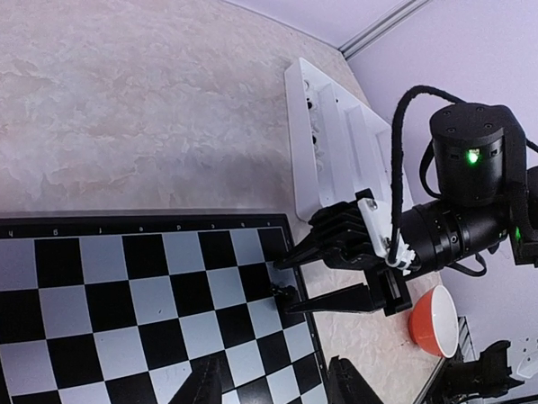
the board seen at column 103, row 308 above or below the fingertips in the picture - above
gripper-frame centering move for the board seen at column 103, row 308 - left: 10.9 centimeters, down: 4.6 centimeters
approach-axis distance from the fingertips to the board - 7.5 centimeters
